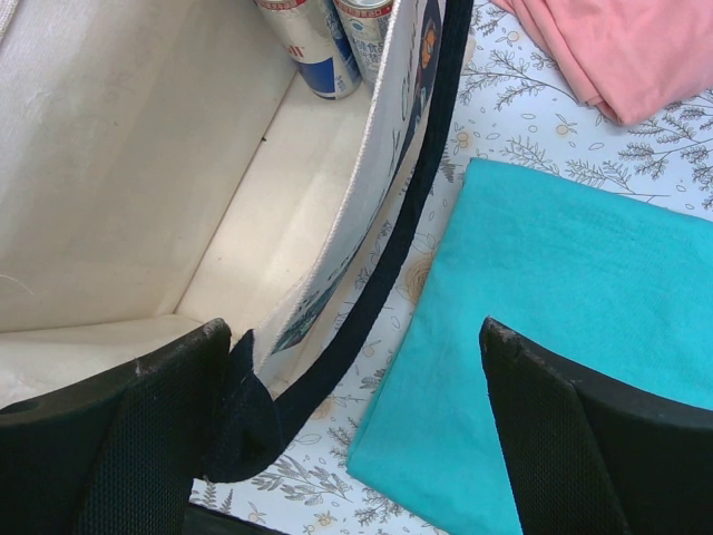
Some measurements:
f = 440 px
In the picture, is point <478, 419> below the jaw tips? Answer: yes
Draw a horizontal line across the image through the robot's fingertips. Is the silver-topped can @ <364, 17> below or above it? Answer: above
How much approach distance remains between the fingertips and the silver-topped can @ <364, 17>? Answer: 198 mm
